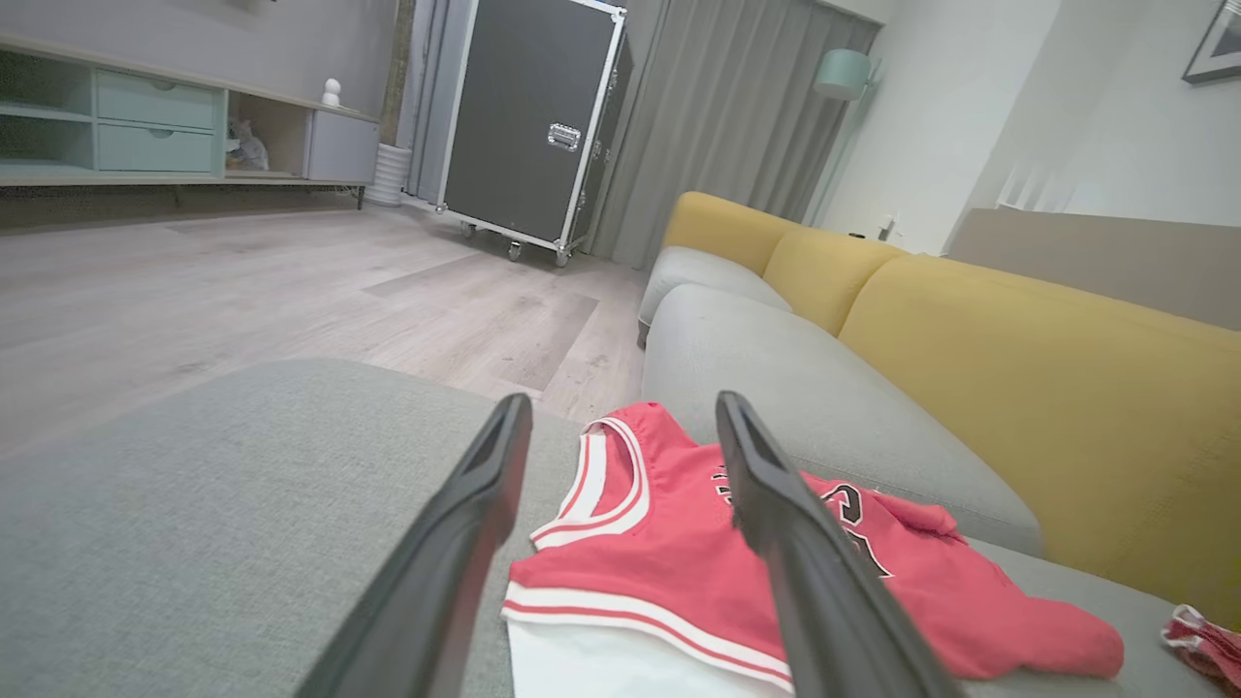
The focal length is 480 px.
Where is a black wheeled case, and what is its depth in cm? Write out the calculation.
Location: (534, 127)
Edges: (454, 111), (595, 137)
Size in pixels = √((595 − 454)² + (137 − 111)²) = 143 px
True size ≈ 71.4 cm
Depth = focal length × true size ÷ size in pixels = 480 × 71.4 ÷ 143 = 239.7 cm
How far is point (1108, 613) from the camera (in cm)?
41.5
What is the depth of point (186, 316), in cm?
108.9
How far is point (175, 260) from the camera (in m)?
1.34
